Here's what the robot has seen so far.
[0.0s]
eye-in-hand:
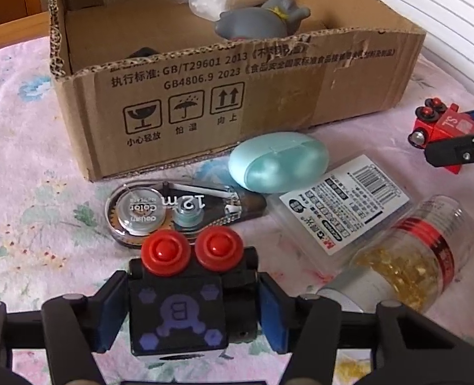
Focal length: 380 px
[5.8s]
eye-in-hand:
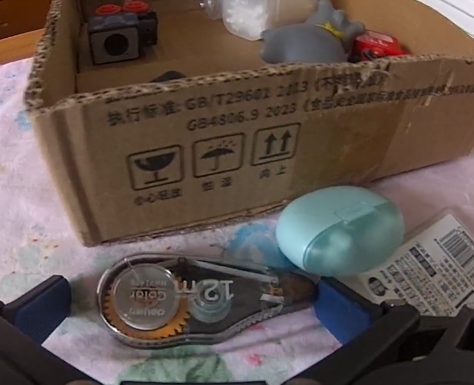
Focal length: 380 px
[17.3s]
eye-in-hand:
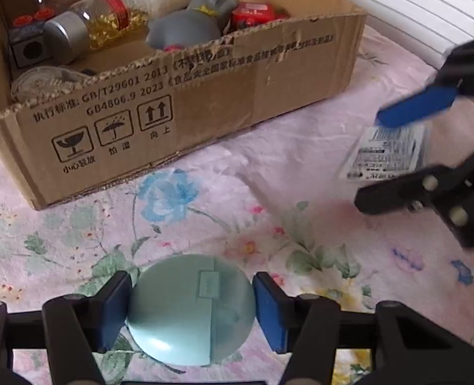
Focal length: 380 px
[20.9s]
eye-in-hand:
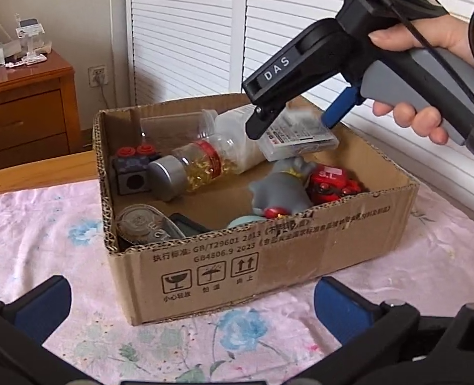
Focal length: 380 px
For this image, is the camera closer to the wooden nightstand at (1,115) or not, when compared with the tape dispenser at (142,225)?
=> no
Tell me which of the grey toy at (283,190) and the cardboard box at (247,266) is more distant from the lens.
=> the grey toy
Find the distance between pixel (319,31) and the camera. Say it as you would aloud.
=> twenty-three centimetres
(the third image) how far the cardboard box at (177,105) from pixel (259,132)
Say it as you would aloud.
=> seven centimetres
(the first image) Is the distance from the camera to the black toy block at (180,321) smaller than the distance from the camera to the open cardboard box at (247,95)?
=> yes
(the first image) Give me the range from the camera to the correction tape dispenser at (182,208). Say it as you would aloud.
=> twenty centimetres
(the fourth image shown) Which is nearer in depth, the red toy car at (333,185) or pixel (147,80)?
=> the red toy car at (333,185)
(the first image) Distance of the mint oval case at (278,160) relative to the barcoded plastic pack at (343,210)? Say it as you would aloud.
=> five centimetres
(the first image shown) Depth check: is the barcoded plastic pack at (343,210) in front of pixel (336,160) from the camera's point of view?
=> yes
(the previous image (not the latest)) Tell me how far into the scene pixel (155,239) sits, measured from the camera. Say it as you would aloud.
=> twenty centimetres
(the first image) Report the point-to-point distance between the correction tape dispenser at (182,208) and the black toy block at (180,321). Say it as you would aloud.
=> eight centimetres
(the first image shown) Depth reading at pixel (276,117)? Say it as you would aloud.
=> twenty-three centimetres
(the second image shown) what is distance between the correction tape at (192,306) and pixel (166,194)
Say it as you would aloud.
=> five centimetres
